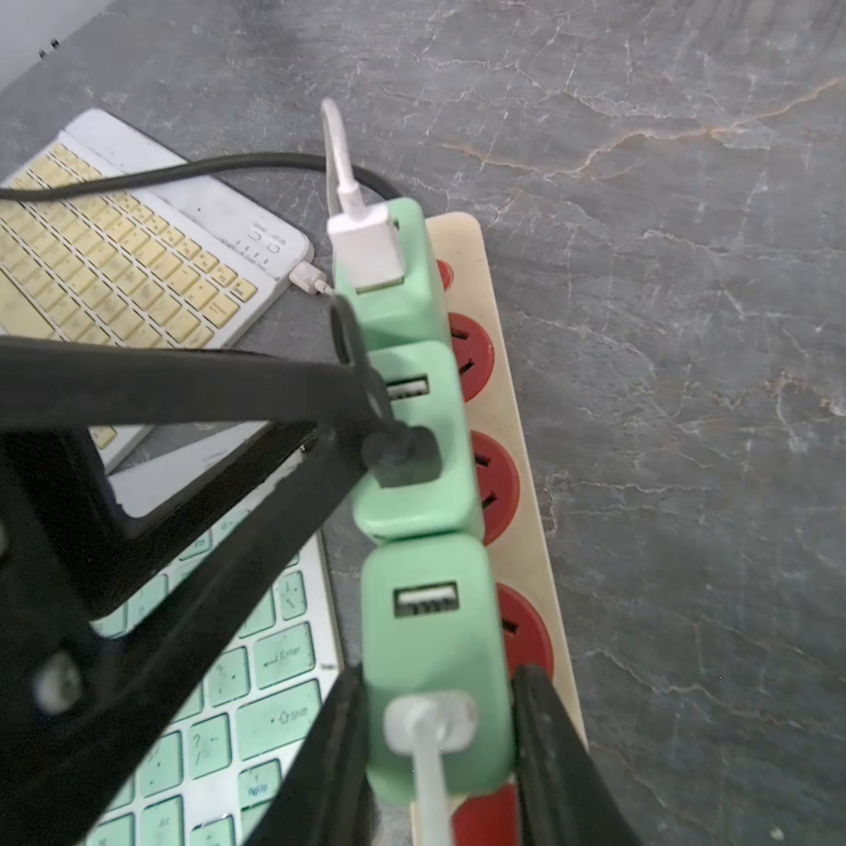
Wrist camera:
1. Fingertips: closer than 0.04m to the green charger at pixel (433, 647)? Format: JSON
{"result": true}
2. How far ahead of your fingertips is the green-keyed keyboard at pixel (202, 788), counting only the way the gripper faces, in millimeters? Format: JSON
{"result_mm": 22}
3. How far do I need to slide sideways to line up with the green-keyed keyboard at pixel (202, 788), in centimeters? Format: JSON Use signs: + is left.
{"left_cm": 7.5}
